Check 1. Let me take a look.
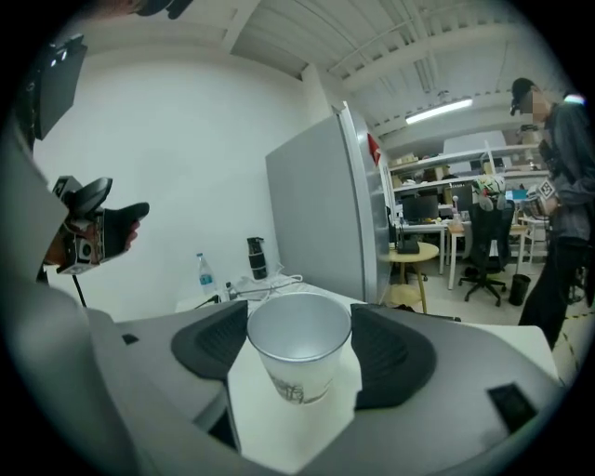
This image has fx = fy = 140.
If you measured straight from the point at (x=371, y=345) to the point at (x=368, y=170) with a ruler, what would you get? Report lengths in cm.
About 58.6 cm, straight-line.
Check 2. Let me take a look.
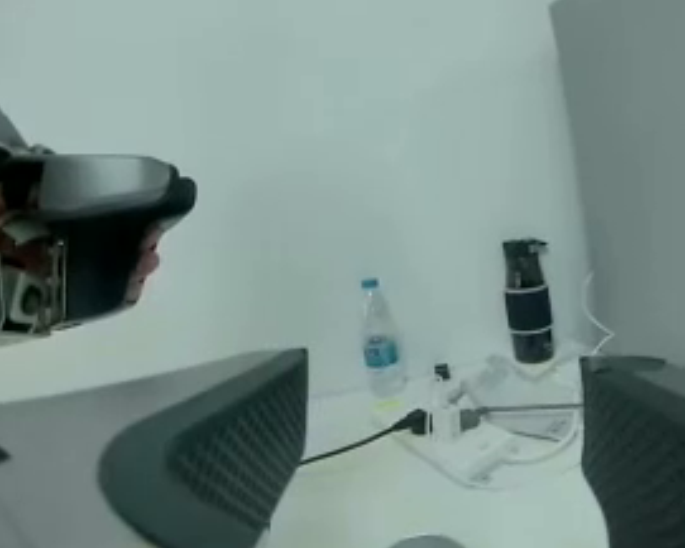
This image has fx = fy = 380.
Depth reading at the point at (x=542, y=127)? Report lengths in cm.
Roughly 72.1 cm from the viewpoint.
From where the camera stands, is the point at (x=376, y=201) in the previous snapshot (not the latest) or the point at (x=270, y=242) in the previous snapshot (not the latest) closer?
Looks like the point at (x=376, y=201) in the previous snapshot (not the latest).
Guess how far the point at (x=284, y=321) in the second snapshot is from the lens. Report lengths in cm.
Around 78.0 cm.
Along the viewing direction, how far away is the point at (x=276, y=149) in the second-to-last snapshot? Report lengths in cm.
Maybe 72.7 cm.
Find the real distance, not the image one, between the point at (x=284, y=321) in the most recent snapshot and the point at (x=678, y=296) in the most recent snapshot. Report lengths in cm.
They're about 71.3 cm apart.
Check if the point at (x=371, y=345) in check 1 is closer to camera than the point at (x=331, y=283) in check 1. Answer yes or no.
yes
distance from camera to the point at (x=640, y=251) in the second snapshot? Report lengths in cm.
The point at (x=640, y=251) in the second snapshot sits about 53.6 cm away.
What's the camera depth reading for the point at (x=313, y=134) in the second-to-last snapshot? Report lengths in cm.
That's 56.3 cm.
